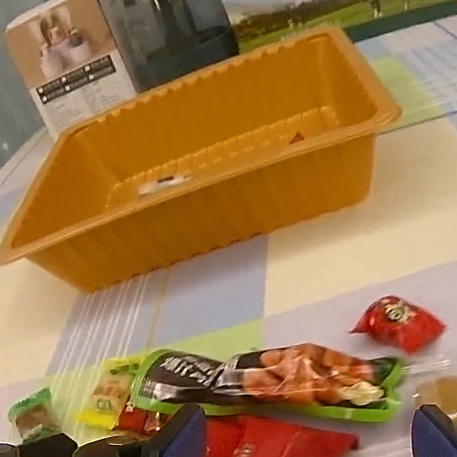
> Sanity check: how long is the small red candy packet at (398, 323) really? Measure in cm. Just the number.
4
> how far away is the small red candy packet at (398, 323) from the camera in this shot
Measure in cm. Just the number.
25
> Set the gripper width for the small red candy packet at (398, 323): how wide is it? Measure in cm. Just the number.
2
